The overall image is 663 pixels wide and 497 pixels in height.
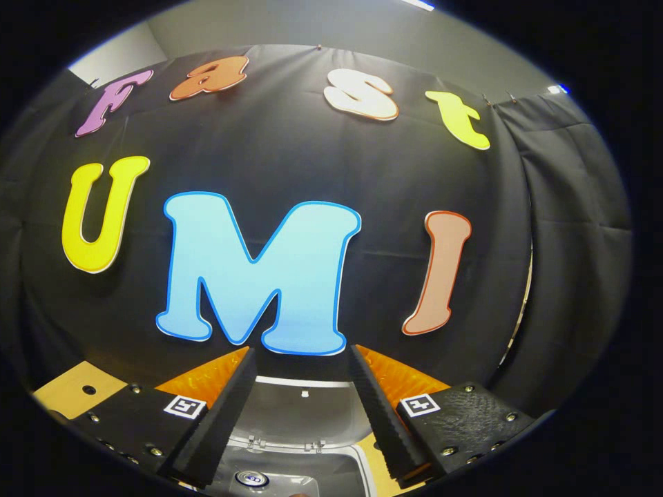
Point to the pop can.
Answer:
(253,478)

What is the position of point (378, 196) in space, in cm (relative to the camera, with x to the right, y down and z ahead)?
(8.4, -10.2, 37.0)

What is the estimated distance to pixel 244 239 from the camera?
0.318m

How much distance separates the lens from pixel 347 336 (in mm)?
361

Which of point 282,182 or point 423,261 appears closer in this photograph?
point 282,182

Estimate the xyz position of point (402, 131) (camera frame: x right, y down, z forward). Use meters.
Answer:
(0.160, -0.282, 0.395)

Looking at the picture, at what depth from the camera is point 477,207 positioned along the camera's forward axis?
43.1 cm

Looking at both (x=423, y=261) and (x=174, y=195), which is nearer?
(x=174, y=195)

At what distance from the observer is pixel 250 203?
32.6 centimetres

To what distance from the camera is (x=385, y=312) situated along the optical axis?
37.8 cm

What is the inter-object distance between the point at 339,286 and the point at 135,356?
0.497 metres

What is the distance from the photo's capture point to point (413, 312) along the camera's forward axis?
39.6 cm

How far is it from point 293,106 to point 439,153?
0.329 meters

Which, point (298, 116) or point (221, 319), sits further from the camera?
point (298, 116)

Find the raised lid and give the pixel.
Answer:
(300, 411)

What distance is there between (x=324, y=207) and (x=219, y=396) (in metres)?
0.316

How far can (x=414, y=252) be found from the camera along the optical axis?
38.5 centimetres

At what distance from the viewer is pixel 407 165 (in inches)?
15.24

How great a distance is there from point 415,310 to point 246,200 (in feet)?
1.250
